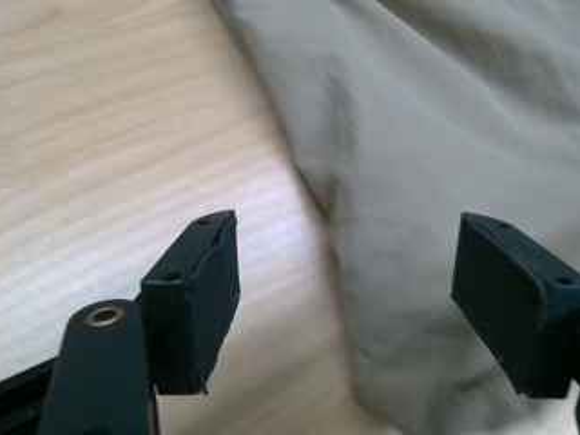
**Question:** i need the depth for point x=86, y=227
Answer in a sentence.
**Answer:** The depth is 14.1 centimetres.

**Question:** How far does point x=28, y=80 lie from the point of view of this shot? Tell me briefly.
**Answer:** About 16.9 centimetres from the camera.

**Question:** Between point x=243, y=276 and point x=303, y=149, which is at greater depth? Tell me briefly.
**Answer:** point x=303, y=149

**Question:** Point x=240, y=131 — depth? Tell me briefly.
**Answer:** 17.0 centimetres.

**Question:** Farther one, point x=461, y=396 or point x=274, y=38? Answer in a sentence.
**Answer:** The more distant is point x=274, y=38.

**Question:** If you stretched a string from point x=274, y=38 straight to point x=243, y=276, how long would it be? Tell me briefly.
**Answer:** Straight line: 11.4 centimetres.

